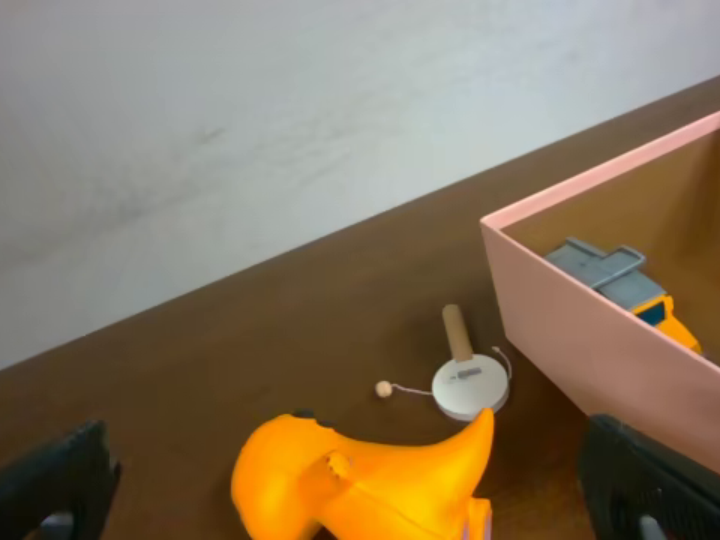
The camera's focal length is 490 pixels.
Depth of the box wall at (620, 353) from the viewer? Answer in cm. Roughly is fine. Roughly 23 centimetres
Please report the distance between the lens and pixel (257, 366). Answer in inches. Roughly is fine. Roughly 17 inches
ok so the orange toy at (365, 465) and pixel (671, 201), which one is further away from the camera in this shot Pixel (671, 201)
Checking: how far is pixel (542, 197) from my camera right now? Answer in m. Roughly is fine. Roughly 0.32 metres
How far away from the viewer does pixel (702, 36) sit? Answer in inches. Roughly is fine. Roughly 25 inches
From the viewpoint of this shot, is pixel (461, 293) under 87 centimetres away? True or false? True
